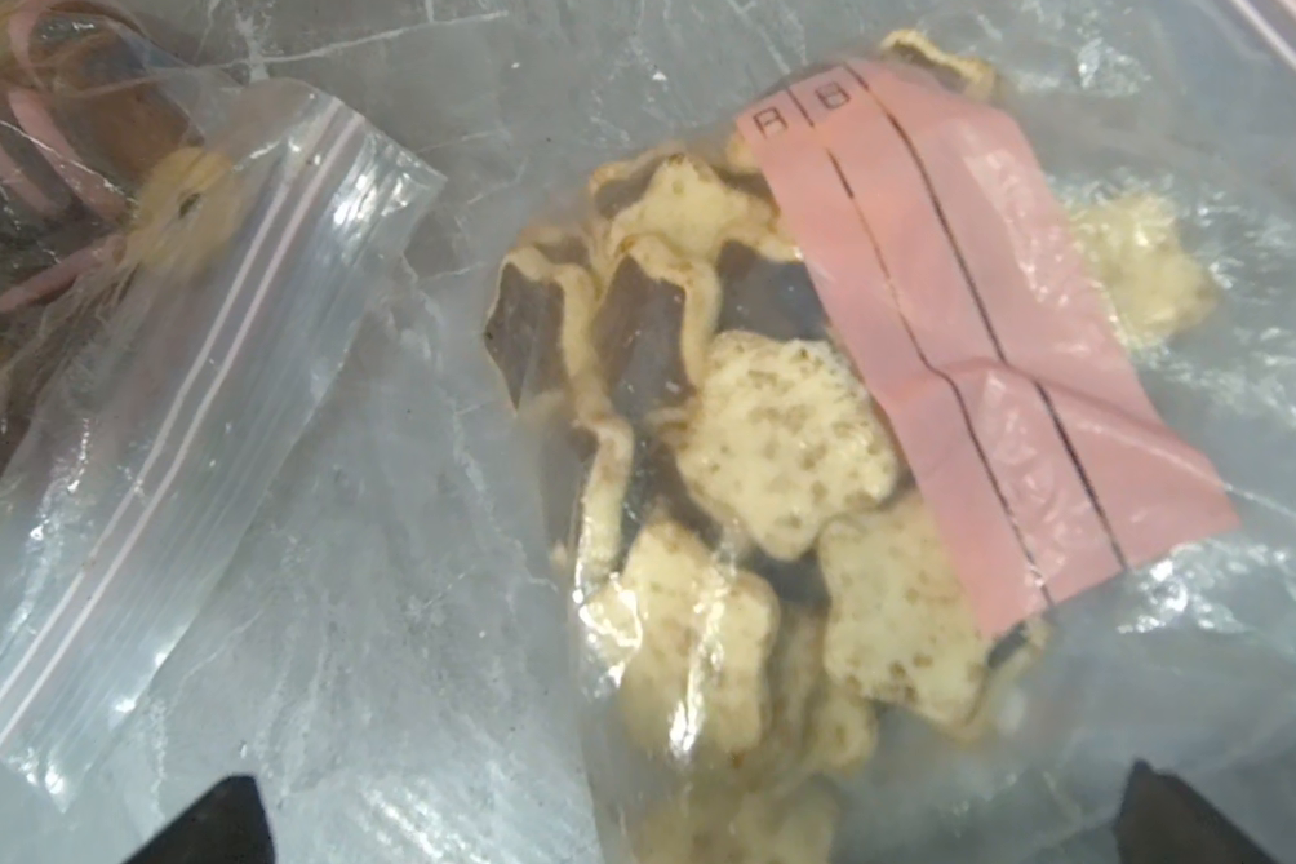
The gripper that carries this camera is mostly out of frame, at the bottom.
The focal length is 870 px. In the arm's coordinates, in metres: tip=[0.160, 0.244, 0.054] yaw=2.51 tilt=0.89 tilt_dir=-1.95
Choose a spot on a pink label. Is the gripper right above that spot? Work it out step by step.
Pink label: pixel (1063, 490)
Going straight down, the gripper lands at: (751, 805)
Offset right in the picture ~ 0.044 m
Offset up in the picture ~ 0.037 m
Picture right, in the arm's axes = (cos(yaw), sin(yaw)) = (cos(2.51), sin(2.51)) = (-0.807, 0.590)
Picture up, in the arm's axes = (-sin(yaw), cos(yaw)) = (-0.590, -0.807)
Move = offset right * picture right + offset up * picture up = 0.044 * (-0.807, 0.590) + 0.037 * (-0.590, -0.807) = (-0.057, -0.004) m
New position = tip + move = (0.160, 0.244) + (-0.057, -0.004) = (0.103, 0.240) m
Distance to move = sqrt((-0.057)**2 + (-0.004)**2) = 0.057 m
Lined up (within 0.02 m)? 0.057 >= 0.02, so no
